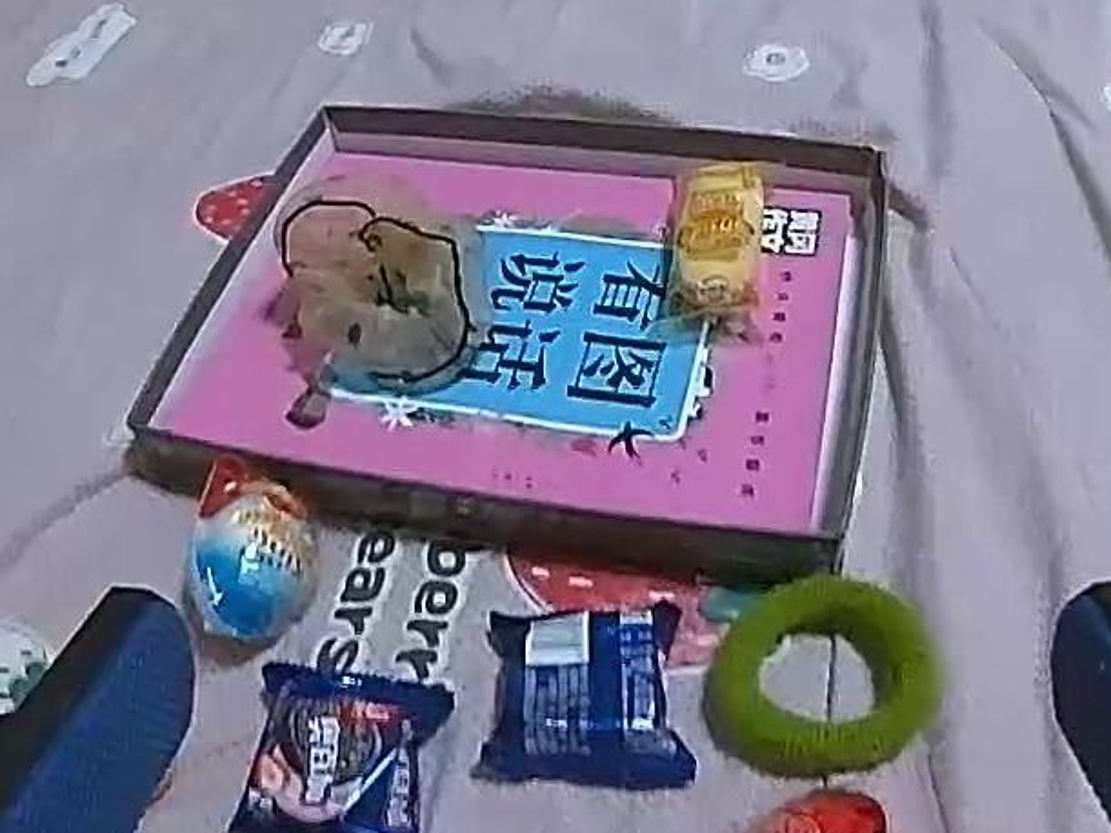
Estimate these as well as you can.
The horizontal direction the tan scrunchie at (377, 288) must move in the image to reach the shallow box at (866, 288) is right.
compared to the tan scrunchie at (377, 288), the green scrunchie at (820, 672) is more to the right in this shot.
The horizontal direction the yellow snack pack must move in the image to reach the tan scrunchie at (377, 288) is left.
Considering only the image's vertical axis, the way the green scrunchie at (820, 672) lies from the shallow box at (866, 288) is down.
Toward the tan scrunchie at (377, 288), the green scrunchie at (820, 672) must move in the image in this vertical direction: up.
